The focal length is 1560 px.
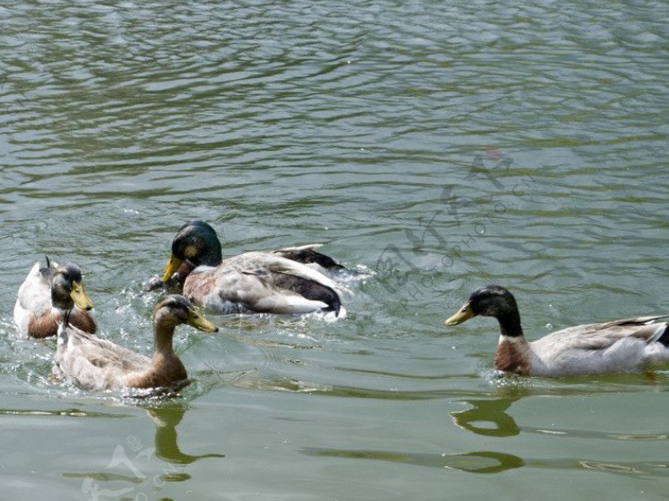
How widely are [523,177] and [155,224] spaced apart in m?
2.26

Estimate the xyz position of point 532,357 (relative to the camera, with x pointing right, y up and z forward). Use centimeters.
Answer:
(101, -55, 799)

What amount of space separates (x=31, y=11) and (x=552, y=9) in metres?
2.57

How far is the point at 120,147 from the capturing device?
30.4 feet

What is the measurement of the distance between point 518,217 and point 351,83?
48.7 inches

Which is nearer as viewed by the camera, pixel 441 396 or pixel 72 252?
pixel 441 396

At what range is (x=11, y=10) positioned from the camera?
7.73m

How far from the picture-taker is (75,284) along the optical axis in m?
8.25

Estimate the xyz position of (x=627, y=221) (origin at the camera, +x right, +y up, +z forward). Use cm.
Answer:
(163, 16, 876)

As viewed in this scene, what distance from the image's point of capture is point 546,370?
26.2ft

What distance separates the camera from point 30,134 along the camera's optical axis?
29.2 ft

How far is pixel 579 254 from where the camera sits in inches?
343

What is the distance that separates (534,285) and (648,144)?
3.30ft

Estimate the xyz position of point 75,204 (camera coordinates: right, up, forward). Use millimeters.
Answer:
(-1545, 276, 9284)

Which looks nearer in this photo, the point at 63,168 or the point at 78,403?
the point at 78,403

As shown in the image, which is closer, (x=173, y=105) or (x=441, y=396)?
(x=441, y=396)

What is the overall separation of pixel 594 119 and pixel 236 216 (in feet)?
7.64

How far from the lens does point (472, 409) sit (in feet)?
24.6

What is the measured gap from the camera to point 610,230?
878cm

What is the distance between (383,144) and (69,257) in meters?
1.97

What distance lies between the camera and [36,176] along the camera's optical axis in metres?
9.09
